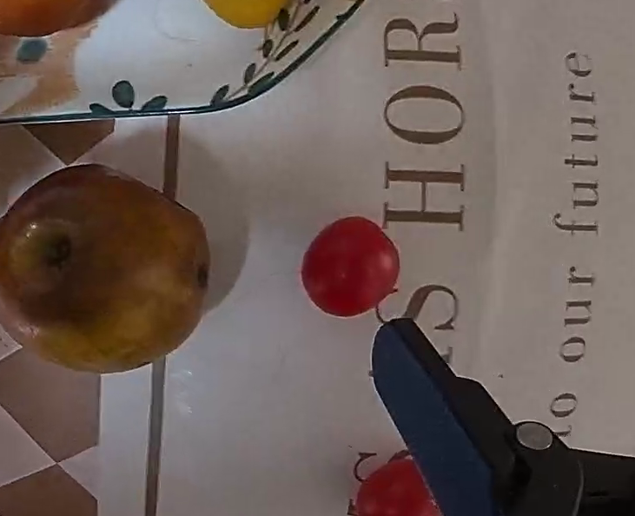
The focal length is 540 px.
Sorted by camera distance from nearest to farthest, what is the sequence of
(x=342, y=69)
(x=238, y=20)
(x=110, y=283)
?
(x=110, y=283) → (x=238, y=20) → (x=342, y=69)

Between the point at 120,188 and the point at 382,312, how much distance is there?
95 mm

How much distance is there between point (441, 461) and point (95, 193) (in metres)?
0.105

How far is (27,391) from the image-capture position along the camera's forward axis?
18.5cm

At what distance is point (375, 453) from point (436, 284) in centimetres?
6.3

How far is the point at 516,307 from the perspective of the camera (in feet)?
0.593

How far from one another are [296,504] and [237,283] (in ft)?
0.284

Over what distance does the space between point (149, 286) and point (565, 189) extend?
0.472ft

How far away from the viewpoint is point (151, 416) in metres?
0.185

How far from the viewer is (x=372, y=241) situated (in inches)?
6.27

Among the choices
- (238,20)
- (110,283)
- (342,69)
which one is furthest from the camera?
(342,69)

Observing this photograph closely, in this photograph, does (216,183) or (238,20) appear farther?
(216,183)

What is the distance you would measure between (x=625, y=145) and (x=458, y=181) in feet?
0.237

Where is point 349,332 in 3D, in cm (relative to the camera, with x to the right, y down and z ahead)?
(1.1, 2.5, 18.2)

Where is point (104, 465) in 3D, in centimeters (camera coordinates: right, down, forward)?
(-7.7, 8.3, 18.6)

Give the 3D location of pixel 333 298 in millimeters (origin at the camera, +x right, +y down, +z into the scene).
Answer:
(5, 12, 162)

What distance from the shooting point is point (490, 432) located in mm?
85

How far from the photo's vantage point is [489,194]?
0.178 m

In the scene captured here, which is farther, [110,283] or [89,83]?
[89,83]

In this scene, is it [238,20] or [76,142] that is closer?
[238,20]

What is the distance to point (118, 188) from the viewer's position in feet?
0.446

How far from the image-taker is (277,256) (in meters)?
0.180

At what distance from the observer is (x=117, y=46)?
0.167 m
